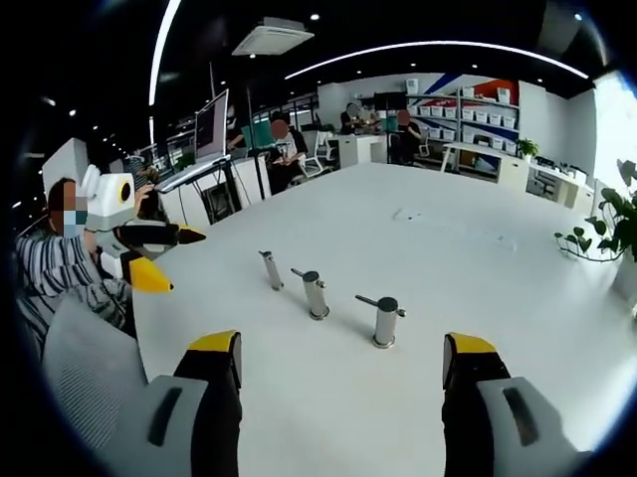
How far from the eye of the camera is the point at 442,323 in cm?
21.8

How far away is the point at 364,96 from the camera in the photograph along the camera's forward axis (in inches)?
182.07

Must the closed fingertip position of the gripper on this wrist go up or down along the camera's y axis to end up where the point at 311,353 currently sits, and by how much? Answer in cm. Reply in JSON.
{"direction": "down", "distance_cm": 6.2}

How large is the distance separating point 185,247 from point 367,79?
20.008 ft

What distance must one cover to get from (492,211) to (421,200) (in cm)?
22.6

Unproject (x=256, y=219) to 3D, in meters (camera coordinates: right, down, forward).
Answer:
(-0.210, -0.064, 0.554)

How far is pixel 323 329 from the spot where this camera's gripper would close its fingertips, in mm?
121

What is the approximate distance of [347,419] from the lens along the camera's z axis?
0.455ft

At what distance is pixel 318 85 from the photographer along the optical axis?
4796 mm

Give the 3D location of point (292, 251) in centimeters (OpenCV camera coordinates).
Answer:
(-7.5, 1.9, 39.2)

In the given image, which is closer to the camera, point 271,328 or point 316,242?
point 271,328

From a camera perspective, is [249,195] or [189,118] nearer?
[249,195]

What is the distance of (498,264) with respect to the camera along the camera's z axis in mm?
288

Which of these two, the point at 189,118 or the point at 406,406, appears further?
the point at 189,118

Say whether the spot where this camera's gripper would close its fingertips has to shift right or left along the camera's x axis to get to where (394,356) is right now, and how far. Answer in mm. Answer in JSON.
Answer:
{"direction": "right", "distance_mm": 63}

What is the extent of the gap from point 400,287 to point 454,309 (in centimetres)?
8.5

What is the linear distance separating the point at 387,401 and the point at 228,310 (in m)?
0.244

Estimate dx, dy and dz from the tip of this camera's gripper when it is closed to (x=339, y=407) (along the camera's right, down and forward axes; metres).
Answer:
(0.003, 0.094, 0.025)

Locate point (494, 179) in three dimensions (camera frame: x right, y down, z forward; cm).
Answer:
(341.8, -132.4, 329.0)

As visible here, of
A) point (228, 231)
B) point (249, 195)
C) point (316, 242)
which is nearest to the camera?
point (316, 242)

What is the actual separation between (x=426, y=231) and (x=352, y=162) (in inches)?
126.37

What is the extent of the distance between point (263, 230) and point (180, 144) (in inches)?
189.90

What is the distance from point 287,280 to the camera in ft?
1.057

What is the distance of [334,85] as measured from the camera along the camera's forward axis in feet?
15.312

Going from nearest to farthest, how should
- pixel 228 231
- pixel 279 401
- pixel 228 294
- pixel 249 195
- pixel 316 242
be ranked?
pixel 279 401, pixel 228 294, pixel 316 242, pixel 228 231, pixel 249 195

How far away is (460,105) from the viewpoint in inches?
133.50

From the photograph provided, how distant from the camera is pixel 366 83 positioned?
14.667 ft
